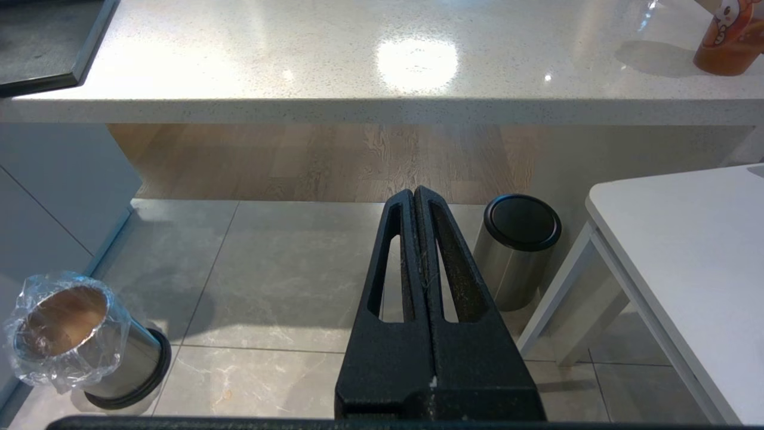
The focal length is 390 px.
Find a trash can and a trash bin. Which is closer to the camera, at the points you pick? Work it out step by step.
Trash can: pixel (521, 227), depth ≈ 101.5 cm
Trash bin: pixel (49, 338), depth ≈ 91.5 cm
Comparison: 91.5 < 101.5
Closer: trash bin
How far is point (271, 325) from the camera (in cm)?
116.2
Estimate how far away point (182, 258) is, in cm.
132.9
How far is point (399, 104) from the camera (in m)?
0.481
